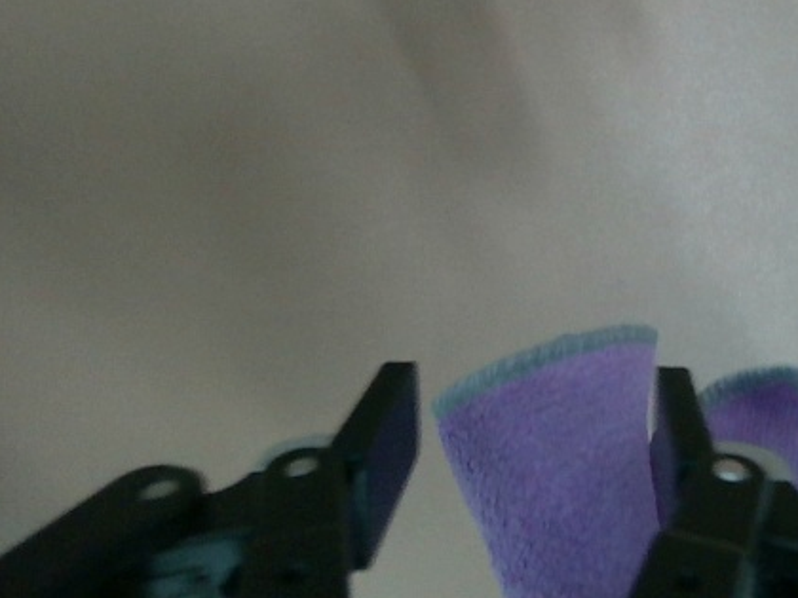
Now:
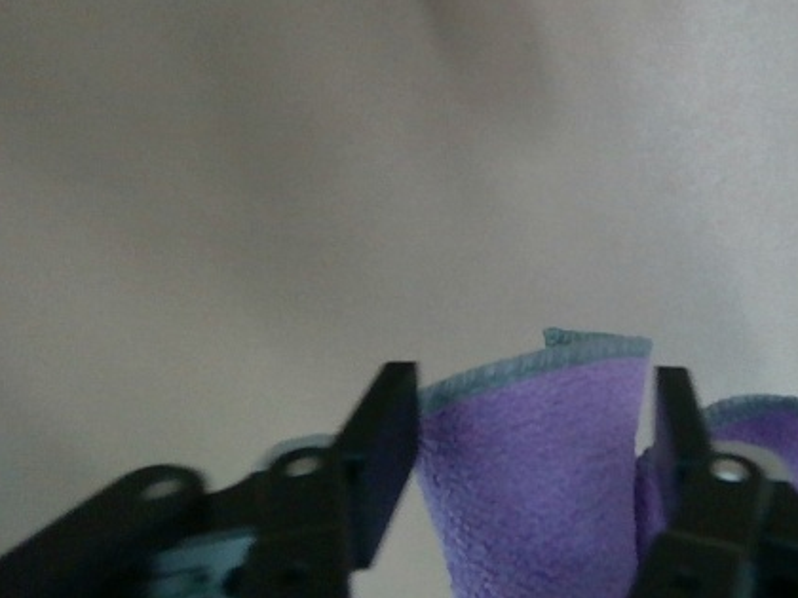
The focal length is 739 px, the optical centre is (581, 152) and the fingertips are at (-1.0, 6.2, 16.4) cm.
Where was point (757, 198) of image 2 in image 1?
[749, 222]
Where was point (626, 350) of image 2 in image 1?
[634, 336]
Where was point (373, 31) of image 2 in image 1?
[368, 102]
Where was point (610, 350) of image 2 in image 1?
[620, 336]
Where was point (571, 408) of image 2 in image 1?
[588, 389]
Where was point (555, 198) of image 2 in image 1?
[556, 243]
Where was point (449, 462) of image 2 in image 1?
[480, 448]
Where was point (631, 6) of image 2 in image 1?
[608, 55]
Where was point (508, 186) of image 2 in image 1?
[509, 236]
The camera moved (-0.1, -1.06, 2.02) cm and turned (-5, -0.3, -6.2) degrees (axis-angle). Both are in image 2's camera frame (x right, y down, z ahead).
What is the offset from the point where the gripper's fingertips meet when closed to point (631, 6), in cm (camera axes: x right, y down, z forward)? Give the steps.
In image 1: (608, 55)
Lens distortion: small
Corrected for the turn = (608, 55) rotated by (5, 0.3, 6.2) degrees = (626, -8)
Shift in y = -8 - 6 = -14 px
Pixels from centre = -8 - 152 = -160 px
Depth = (focal length * move down - pixels from centre * move ahead) / shift = (739 * (-1.06) - (-160) * 2.02) / (-14) = (-783.34 - (-323.2)) / (-14) = -460.14 / (-14) = 32.9 cm
Right of the camera = (x - centre x) * depth / focal length = (631 - 581) * 32.9 / 739 = 2.2 cm
Down from the camera = (y - centre y) * depth / focal length = (6 - 152) * 32.9 / 739 = -6.5 cm
Offset = (right, down, depth) - fingertips = (2.2, -6.5, 32.9) - (-1.0, 6.2, 16.4) = (3.2, -12.7, 16.5) cm
Would closing now pinch that exact spot? no
